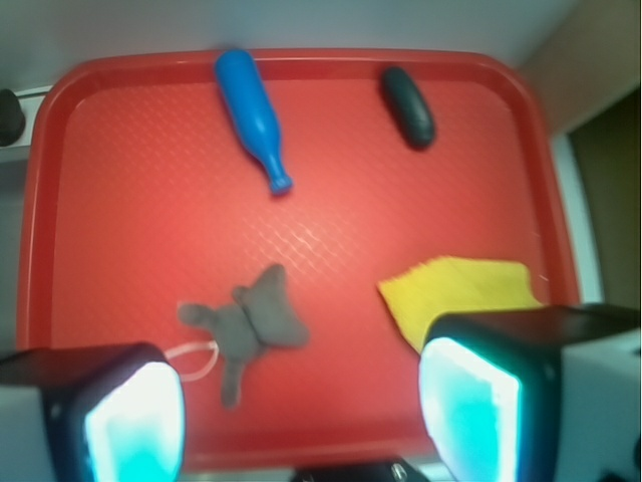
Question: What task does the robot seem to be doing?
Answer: Picking items from a tray

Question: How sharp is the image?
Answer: Slightly blurry

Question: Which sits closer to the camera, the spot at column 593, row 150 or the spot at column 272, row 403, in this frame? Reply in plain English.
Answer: The spot at column 272, row 403 is the nearer one.

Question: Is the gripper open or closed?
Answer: Open

